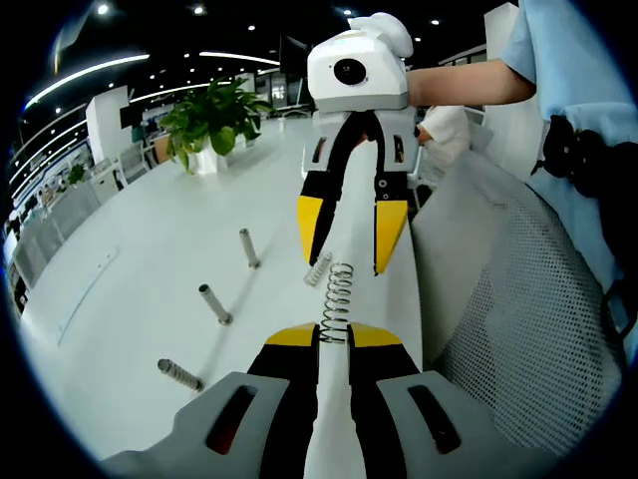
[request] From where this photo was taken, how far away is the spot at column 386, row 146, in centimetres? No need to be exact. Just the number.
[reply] 14
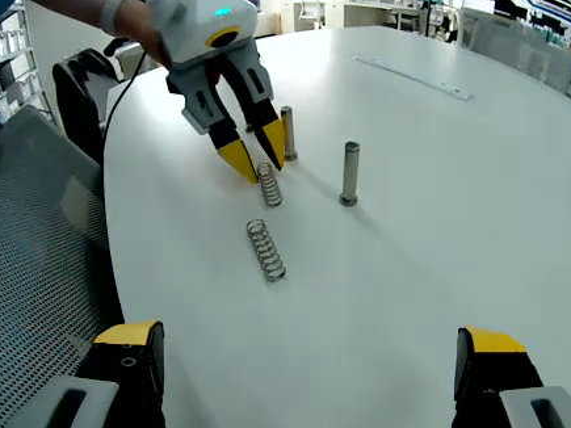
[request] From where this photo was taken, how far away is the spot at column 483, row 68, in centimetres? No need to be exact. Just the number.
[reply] 56
